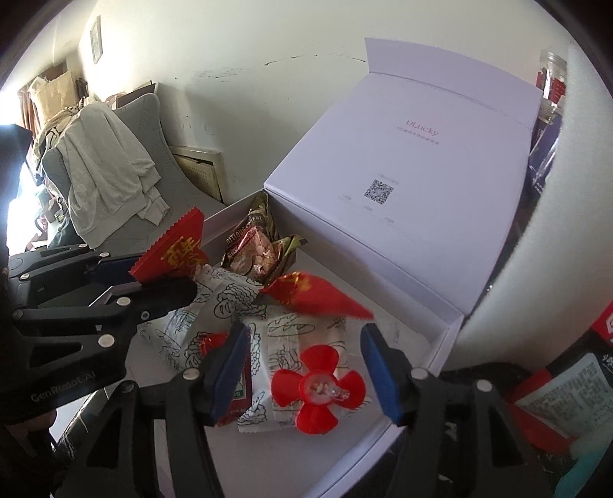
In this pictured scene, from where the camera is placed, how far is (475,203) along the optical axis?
0.482 feet

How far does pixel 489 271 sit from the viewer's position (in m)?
0.133

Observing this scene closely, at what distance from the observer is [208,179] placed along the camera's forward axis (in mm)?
762

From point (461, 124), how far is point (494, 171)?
0.063 m

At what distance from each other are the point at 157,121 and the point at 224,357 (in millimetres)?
845

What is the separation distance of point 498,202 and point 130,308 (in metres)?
0.253

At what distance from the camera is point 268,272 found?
18.6 cm

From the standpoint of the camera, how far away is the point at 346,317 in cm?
15.9

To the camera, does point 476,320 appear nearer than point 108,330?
No

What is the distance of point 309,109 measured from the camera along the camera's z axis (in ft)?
1.348

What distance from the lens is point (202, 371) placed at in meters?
0.077

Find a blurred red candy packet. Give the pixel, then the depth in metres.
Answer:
(318, 295), 0.155 metres

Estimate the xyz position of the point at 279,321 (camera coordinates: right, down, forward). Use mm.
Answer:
(-16, 37, 152)

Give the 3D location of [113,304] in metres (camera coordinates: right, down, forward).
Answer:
(-0.086, 0.018, 0.080)

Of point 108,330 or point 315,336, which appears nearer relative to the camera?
point 108,330

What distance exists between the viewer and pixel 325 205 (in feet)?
0.654

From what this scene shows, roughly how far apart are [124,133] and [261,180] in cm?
49.6

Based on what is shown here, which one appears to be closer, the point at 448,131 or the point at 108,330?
the point at 108,330
